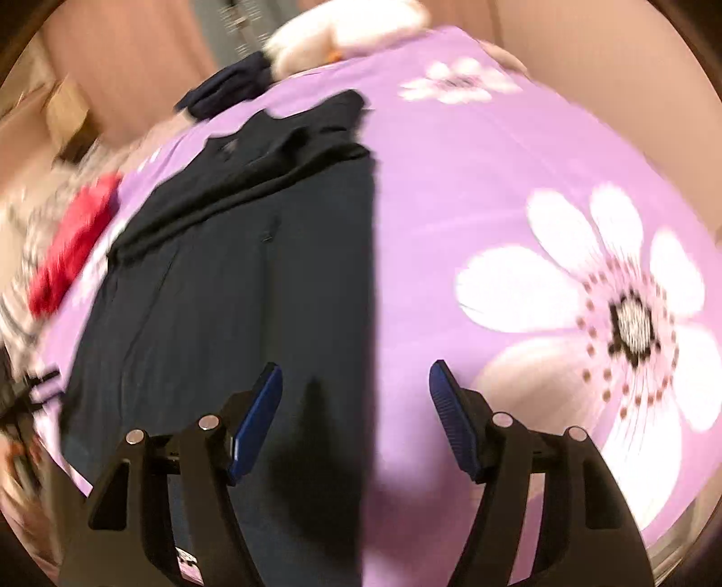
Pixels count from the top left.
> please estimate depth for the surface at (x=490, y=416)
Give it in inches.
~3 inches
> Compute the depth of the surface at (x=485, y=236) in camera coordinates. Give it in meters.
~0.18 meters
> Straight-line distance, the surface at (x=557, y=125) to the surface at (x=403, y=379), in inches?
~15 inches
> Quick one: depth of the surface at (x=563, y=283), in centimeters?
~14 centimeters
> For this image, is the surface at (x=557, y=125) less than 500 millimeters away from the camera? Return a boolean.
true
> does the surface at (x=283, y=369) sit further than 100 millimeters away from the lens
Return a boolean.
true
